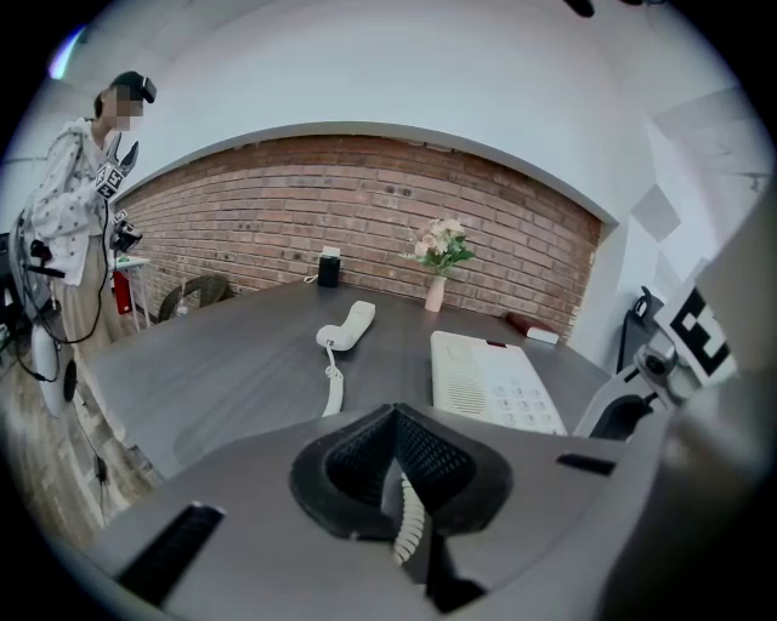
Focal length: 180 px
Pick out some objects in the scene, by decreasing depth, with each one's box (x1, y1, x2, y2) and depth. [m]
pink flower vase: [425, 275, 447, 312]; 0.656 m
dark red book: [505, 312, 560, 344]; 0.587 m
flower bouquet: [404, 220, 475, 312]; 0.533 m
white telephone handset: [317, 301, 375, 416]; 0.252 m
white telephone base: [431, 331, 567, 435]; 0.200 m

